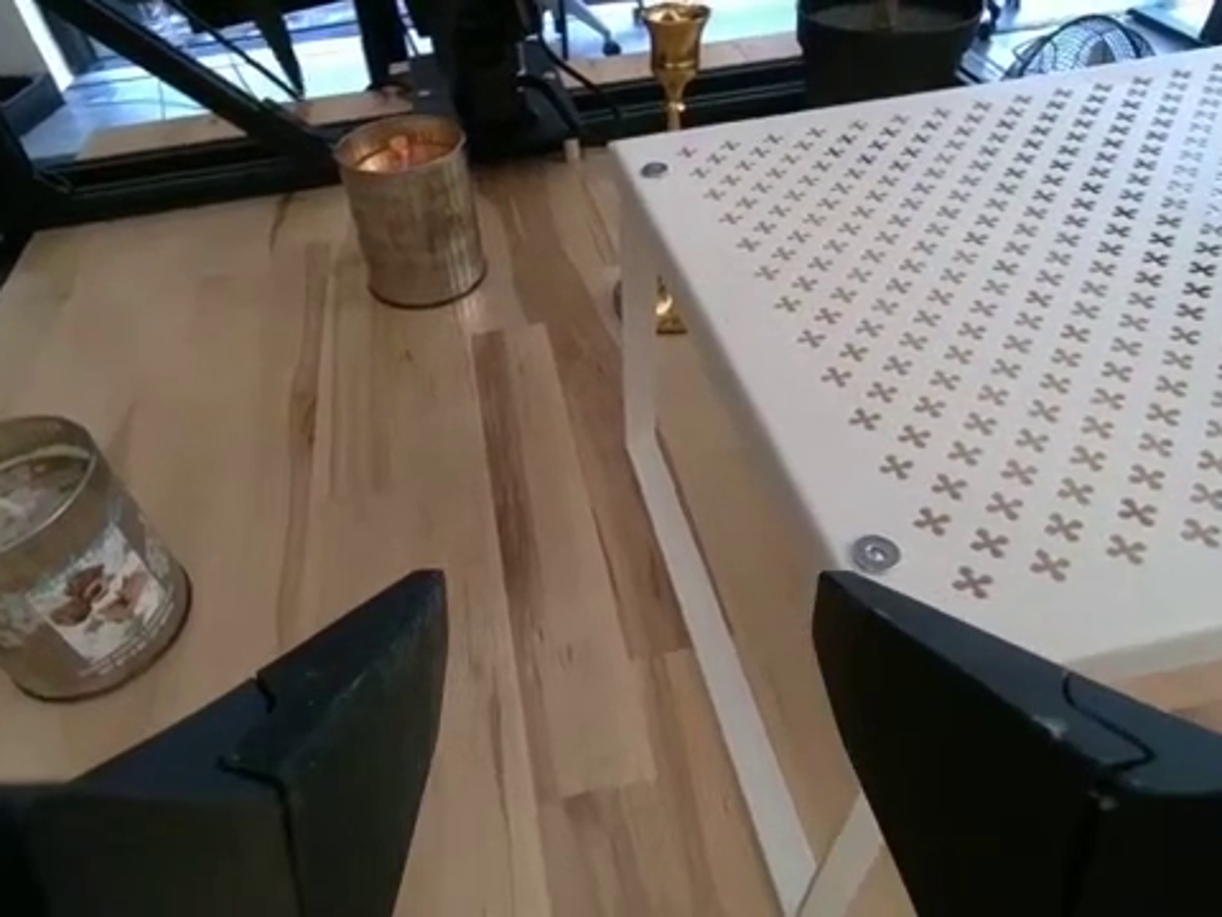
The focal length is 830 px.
[request] Pulling the metal tin candle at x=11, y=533 toward the side edge of the photo it's closest to: right or left?
[reply] left
[request] With the least rotation, the arm should get the metal tin candle off the edge of the image. Should the camera yaw left or right?
[reply] right
